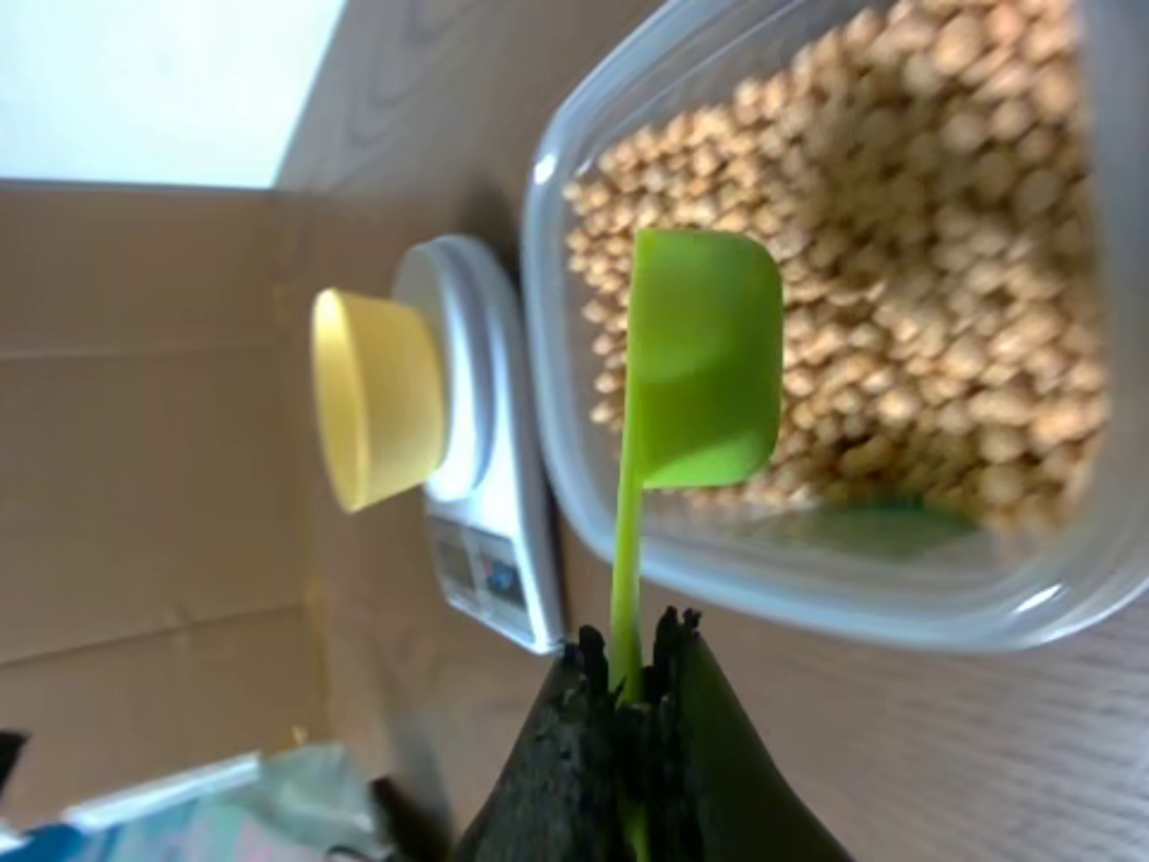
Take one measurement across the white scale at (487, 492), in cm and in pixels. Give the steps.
Physical size ≈ 21.6 cm
Edge pixels: (447, 238), (506, 636)
Size in pixels = √((506 − 447)² + (636 − 238)²) = 402 px
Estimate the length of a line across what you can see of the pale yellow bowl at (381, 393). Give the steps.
Physical size ≈ 9.9 cm
Edge pixels: (372, 299), (388, 495)
Size in pixels = √((388 − 372)² + (495 − 299)²) = 197 px
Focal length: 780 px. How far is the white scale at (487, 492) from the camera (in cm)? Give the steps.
Depth = focal length × physical size / size in pixels = 780 × 21.6 / 402 = 41.9 cm
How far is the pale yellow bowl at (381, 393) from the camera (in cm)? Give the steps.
Depth = focal length × physical size / size in pixels = 780 × 9.9 / 197 = 39.2 cm
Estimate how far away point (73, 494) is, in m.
0.998
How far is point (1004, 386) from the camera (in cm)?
12.8
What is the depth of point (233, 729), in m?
1.091
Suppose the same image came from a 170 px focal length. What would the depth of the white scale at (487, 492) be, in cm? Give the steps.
Depth = focal length × physical size / size in pixels = 170 × 21.6 / 402 = 9.1 cm
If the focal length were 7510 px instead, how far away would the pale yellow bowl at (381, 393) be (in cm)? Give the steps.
Depth = focal length × physical size / size in pixels = 7510 × 9.9 / 197 = 377.4 cm
